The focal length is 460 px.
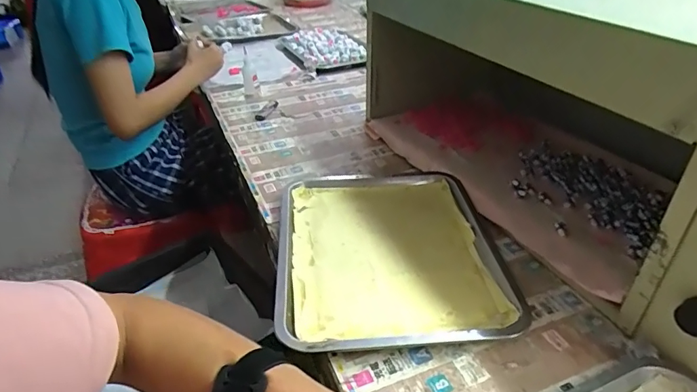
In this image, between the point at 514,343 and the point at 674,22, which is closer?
the point at 514,343

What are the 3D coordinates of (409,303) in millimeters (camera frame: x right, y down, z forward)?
(68, 119, 507)

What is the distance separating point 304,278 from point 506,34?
43.6 centimetres

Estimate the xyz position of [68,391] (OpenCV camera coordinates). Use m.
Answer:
(-0.153, 0.107, 0.251)

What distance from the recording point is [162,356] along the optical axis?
31.5cm

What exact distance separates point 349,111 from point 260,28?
3.801 feet

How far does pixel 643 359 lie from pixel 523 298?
4.75 inches

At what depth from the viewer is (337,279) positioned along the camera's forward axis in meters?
0.550

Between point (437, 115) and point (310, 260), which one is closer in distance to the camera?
point (310, 260)

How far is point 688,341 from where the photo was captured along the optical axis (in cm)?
39.8

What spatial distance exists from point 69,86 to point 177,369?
0.833 metres

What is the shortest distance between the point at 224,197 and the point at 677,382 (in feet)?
3.050

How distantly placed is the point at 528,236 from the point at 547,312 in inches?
7.46

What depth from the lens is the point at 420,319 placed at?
487 millimetres

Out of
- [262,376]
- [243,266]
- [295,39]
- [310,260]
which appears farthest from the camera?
[295,39]

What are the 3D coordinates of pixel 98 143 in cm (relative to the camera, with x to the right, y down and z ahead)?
(-57.9, -12.2, 106.3)

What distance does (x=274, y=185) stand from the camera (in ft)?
2.411

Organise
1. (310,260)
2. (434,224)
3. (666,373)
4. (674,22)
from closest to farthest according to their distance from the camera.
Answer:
(666,373) → (310,260) → (434,224) → (674,22)

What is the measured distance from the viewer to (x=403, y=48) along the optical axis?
2.723ft

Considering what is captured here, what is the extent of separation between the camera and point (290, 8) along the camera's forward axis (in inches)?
84.82

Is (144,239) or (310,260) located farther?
(144,239)

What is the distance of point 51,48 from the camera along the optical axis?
866 millimetres

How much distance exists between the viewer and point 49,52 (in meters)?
0.874
